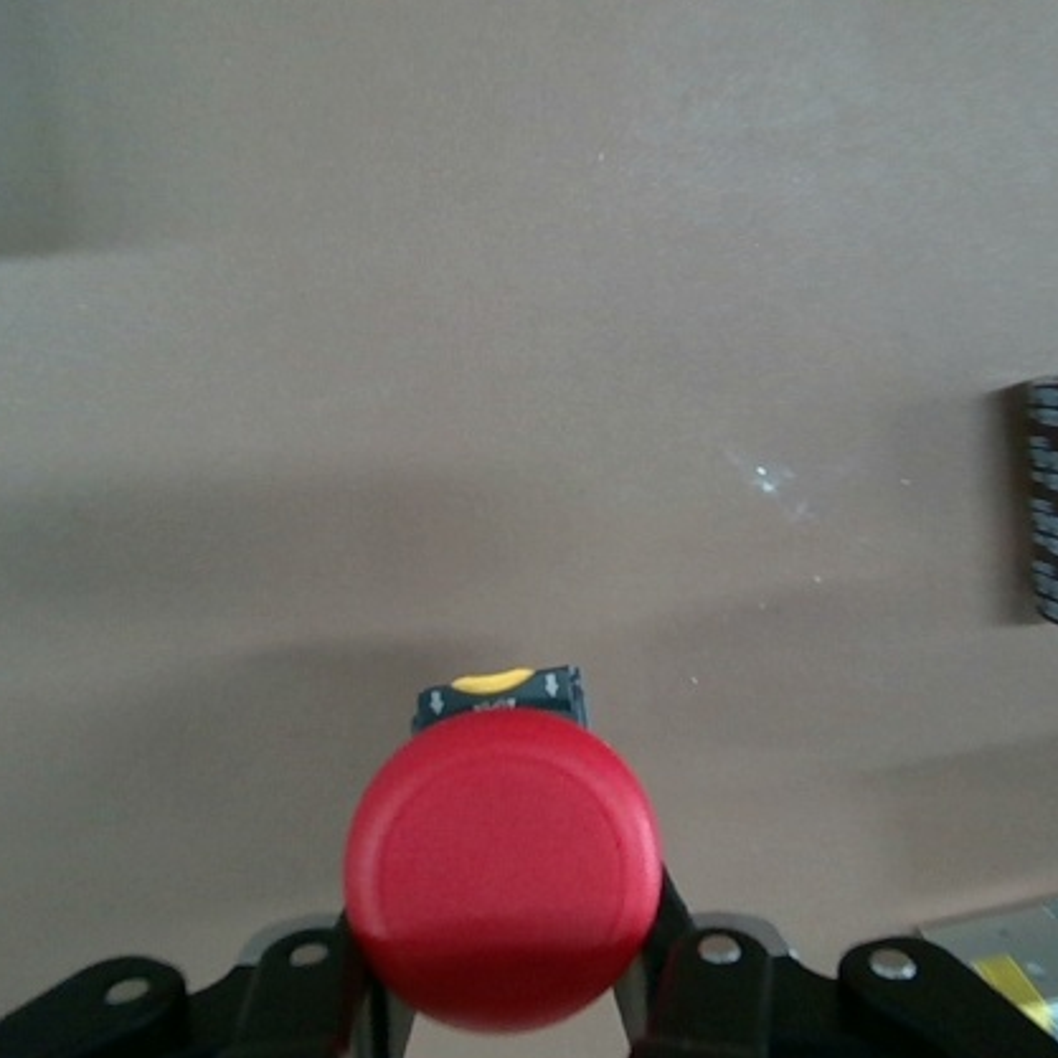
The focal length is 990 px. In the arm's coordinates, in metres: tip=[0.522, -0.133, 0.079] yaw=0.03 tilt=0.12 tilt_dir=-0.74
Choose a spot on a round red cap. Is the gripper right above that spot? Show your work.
Round red cap: at (503, 868)
Where the gripper would land: (514, 693)
Error right in the picture ≈ -0.002 m
Error up in the picture ≈ 0.026 m (measured in the arm's xy plane; from this camera angle, the point appears below the landing spot)
Picture right, in the arm's axes = (cos(yaw), sin(yaw)) = (cos(0.03), sin(0.03)) = (1.000, 0.030)
Picture up, in the arm's axes = (-sin(yaw), cos(yaw)) = (-0.030, 1.000)
Move = error right * picture right + error up * picture up = -0.002 * (1.000, 0.030) + 0.026 * (-0.030, 1.000) = (-0.003, 0.026) m
New position = tip + move = (0.522, -0.133) + (-0.003, 0.026) = (0.519, -0.107) m
Distance to move = sqrt((-0.003)^2 + 0.026^2) = 0.026 m
Lined up (within 0.02 m)? 0.026 >= 0.02, so no
